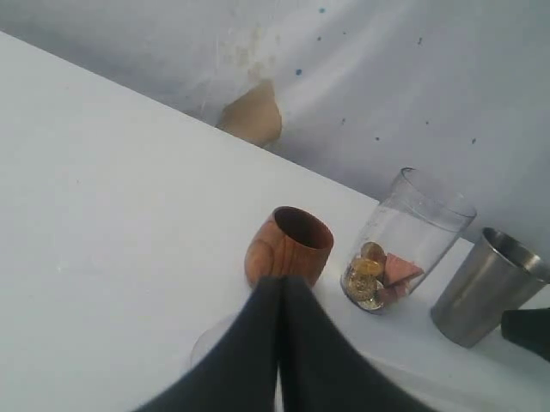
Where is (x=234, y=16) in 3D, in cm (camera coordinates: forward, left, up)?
(69.7, 6.5, 28.0)

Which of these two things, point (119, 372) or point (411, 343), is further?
point (411, 343)

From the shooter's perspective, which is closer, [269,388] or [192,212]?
[269,388]

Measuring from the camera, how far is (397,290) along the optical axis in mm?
458

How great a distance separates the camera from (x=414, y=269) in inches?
17.56

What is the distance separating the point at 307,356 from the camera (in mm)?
76

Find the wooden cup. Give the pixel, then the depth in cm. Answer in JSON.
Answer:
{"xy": [289, 244], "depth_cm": 36.6}

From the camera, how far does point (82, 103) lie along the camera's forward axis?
59.5 centimetres

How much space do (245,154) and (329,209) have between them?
0.540 feet

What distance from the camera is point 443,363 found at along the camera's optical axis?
0.447 metres

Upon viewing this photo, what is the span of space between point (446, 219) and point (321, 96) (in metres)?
0.392

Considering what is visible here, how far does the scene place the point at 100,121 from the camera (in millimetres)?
575

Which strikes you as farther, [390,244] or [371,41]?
[371,41]

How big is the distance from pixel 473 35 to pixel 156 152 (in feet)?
1.719

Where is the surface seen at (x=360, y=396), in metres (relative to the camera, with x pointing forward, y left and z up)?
(0.063, -0.013, -0.031)

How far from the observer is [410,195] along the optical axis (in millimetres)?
416

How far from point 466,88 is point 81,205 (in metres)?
0.621

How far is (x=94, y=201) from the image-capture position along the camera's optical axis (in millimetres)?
423
